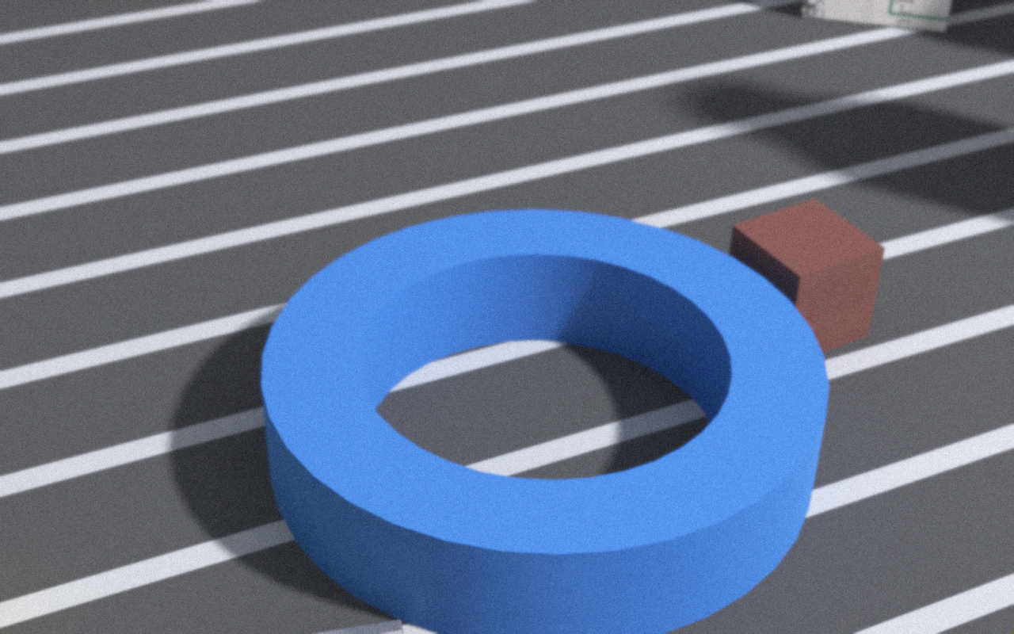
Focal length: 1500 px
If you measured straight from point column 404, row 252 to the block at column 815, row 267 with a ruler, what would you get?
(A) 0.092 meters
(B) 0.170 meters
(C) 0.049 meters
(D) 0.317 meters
A
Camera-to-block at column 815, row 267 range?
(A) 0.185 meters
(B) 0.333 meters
B
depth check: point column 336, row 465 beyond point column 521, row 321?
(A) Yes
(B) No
B
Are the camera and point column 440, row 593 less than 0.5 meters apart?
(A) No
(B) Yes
B
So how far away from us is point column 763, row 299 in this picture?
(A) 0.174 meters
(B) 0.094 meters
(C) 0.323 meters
C
